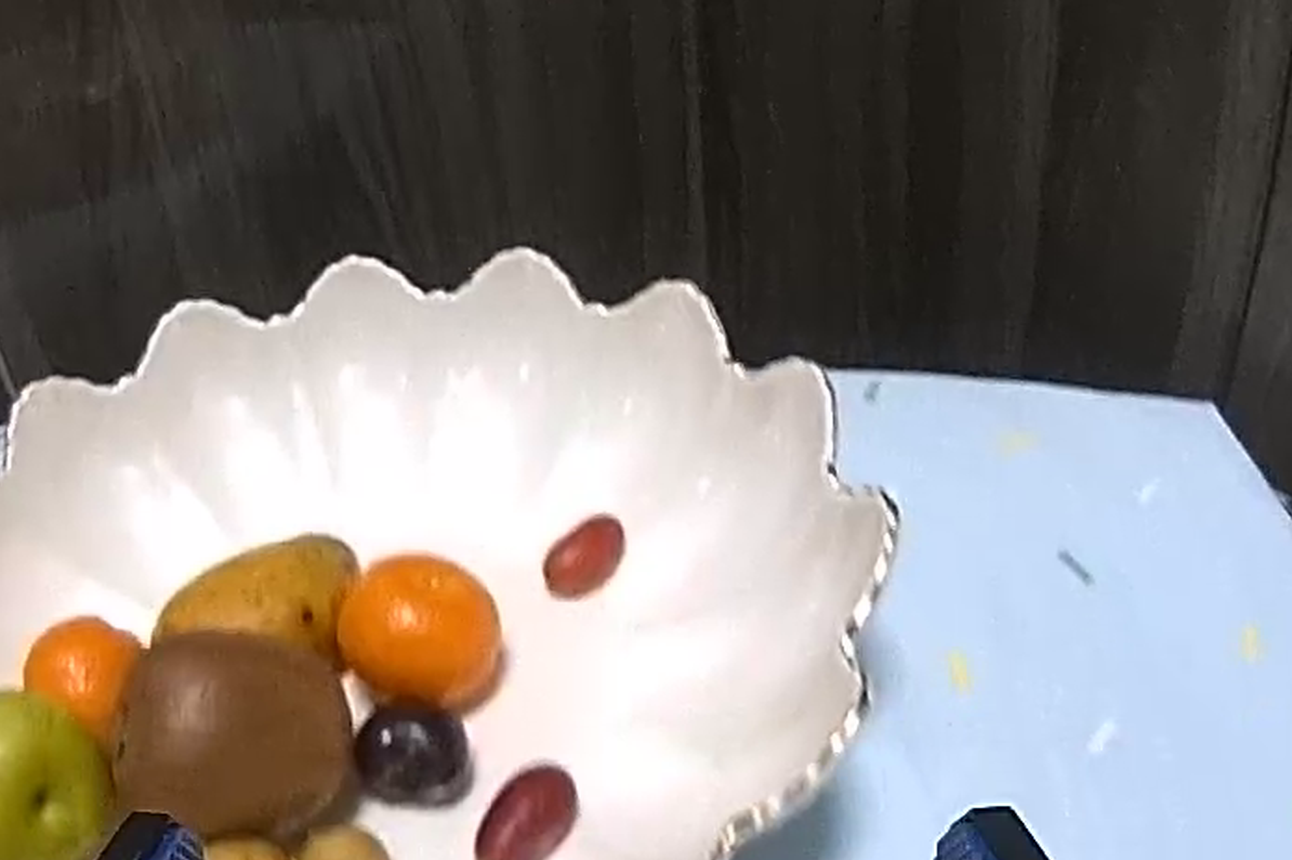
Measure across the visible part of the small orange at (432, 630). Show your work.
Physical span ≈ 4.3 cm
Edges: (339, 617), (499, 640)
Apparent span = √((499 - 339)² + (640 - 617)²) = 162 px
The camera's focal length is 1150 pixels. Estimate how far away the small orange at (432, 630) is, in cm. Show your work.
Distance = focal length × physical span / apparent span = 1150 × 4.3 / 162 = 30.5 cm
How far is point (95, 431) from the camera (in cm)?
36.2
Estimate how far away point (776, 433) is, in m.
0.325
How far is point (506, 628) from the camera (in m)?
0.345
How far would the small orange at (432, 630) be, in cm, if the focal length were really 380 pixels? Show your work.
Distance = focal length × physical span / apparent span = 380 × 4.3 / 162 = 10.1 cm
